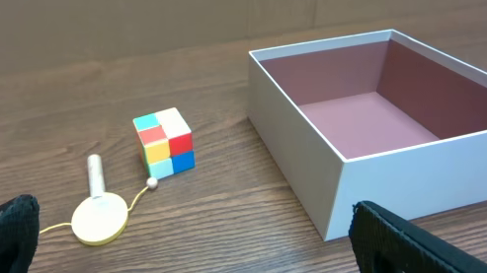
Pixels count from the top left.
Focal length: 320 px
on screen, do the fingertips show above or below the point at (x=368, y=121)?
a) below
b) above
a
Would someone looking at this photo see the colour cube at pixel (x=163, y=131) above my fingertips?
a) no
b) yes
b
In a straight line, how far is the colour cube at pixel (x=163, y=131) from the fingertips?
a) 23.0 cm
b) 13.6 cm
a
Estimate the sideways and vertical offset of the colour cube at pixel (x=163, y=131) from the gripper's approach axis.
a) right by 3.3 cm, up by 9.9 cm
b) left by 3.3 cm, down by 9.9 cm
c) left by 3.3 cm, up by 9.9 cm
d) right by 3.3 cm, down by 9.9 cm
b
